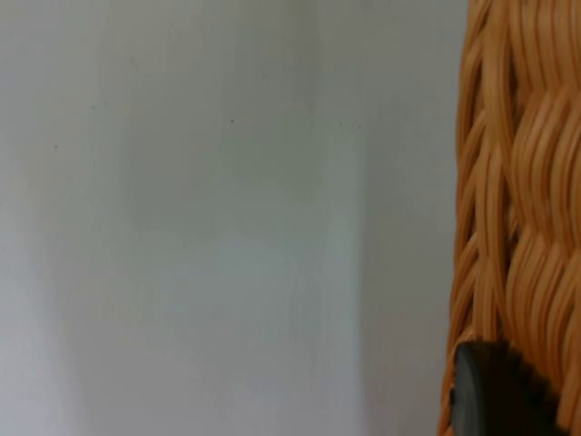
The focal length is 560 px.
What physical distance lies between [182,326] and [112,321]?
26 millimetres

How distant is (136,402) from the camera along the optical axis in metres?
0.203

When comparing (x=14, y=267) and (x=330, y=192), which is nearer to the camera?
(x=14, y=267)

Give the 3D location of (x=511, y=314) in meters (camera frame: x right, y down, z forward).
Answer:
(0.048, 0.019, 0.123)

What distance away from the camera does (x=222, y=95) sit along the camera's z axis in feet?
0.640

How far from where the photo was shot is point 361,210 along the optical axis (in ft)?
0.767

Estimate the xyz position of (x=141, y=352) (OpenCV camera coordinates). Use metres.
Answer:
(-0.055, 0.044, 0.200)

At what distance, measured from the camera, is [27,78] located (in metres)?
0.165

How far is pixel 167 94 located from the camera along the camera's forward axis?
0.610 ft

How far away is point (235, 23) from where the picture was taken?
0.629 feet

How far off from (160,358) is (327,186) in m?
0.091

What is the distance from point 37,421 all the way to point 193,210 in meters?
0.087

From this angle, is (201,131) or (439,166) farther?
(439,166)

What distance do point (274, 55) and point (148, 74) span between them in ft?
0.151

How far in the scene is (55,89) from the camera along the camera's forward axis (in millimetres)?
170

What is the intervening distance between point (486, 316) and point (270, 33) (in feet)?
0.405

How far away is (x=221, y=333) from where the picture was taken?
0.214 meters

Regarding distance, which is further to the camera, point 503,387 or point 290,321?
point 290,321

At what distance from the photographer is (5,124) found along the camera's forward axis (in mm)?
165

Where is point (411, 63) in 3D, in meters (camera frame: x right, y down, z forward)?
(0.048, -0.068, 0.230)

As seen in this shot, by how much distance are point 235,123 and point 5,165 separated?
7.5 centimetres

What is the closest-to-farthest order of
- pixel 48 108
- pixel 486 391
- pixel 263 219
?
pixel 486 391 → pixel 48 108 → pixel 263 219

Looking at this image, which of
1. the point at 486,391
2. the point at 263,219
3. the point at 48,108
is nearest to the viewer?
the point at 486,391
